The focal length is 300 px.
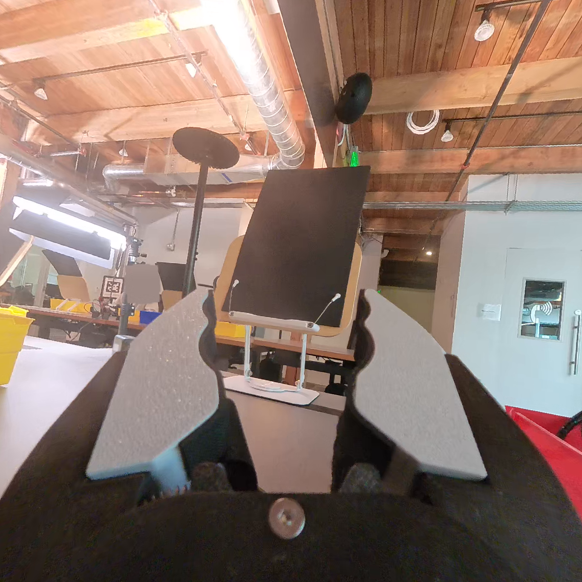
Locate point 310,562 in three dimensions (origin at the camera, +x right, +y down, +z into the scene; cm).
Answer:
(0.3, 4.0, 4.2)

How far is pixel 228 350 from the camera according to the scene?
210.7 centimetres

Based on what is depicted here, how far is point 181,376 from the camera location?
8.0 centimetres

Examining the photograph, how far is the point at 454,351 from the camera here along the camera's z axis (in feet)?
14.315

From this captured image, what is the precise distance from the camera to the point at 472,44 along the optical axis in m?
2.772

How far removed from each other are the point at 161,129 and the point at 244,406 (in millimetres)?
4366

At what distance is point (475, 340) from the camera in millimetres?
4320

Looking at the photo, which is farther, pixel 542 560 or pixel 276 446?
pixel 276 446

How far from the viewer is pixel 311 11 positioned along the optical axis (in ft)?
6.648

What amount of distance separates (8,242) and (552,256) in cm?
551.9

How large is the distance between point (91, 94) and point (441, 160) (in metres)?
4.604

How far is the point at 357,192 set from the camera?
30.16 inches

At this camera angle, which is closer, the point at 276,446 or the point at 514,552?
the point at 514,552

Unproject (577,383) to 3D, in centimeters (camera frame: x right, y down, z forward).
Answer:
(367.8, 120.3, 389.6)

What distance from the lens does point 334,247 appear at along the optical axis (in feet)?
2.332

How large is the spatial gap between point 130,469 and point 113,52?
14.789 feet

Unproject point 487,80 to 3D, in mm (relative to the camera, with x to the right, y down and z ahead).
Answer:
(1789, -1900, 2928)

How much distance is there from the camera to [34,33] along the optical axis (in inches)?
112.82

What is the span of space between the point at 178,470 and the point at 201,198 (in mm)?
2044
